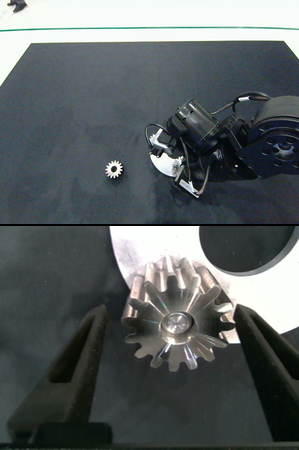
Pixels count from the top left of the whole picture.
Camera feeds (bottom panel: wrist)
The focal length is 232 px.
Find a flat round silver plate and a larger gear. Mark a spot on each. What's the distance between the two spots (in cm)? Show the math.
Flat round silver plate: at (153, 229), depth ≈ 11.3 cm
Larger gear: at (178, 329), depth ≈ 10.7 cm
Gap in the image plane ≈ 5.0 cm
Depth gap = 11.3 - 10.7 = 0.6 cm
Total distance = √(gap in the image plane² + depth gap²) = √(5.0² + 0.6²) = 5.0 cm
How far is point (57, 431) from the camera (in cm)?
6.2
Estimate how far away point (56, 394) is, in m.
0.073
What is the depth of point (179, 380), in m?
0.171
